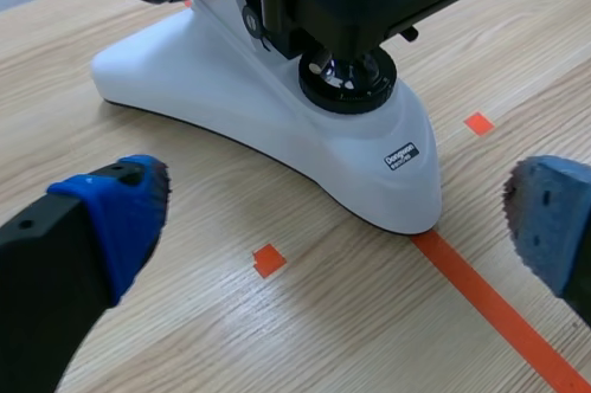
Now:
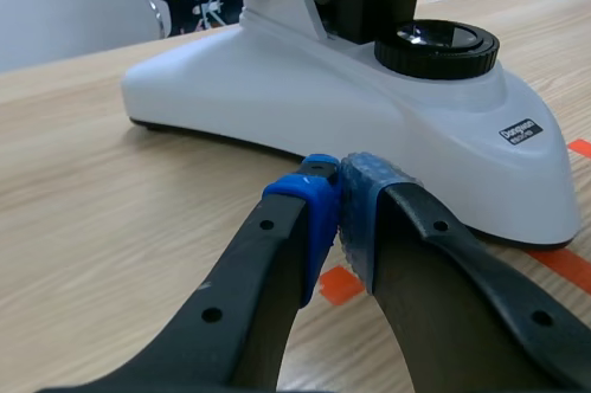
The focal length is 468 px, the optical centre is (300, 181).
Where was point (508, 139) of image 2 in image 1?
[389, 164]
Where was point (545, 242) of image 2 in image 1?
[409, 232]
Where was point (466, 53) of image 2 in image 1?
[364, 96]
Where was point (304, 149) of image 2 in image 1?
[247, 142]
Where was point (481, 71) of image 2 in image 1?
[377, 105]
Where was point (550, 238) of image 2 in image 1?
[413, 230]
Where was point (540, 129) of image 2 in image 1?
[417, 152]
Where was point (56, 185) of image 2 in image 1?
[52, 167]
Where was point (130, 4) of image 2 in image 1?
out of view
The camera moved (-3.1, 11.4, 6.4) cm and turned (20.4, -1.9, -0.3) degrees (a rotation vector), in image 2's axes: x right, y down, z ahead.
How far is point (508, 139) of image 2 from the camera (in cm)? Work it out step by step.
In image 1: (389, 164)
Lens distortion: small
Corrected for the turn = (389, 164) rotated by (-20.4, 1.9, 0.3) degrees = (410, 337)
Parallax in y = 337 − 139 = 198 px
Pixels from centre = 337 − 181 = 156 px
Depth = (focal length × move down − pixels from centre × move ahead) ÷ parallax = (468 × 11.4 − 156 × 6.4) ÷ 198 = (5335.2 − 998.4) ÷ 198 = 4336.8 ÷ 198 = 21.9 cm
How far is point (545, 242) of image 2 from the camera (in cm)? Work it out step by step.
In image 1: (409, 232)
Lens distortion: small
Corrected for the turn = (409, 232) rotated by (-20.4, 1.9, 0.3) degrees = (438, 418)
Parallax in y = 418 − 242 = 176 px
Pixels from centre = 418 − 181 = 237 px
Depth = (focal length × move down − pixels from centre × move ahead) ÷ parallax = (468 × 11.4 − 237 × 6.4) ÷ 176 = (5335.2 − 1516.8) ÷ 176 = 3818.4 ÷ 176 = 21.7 cm
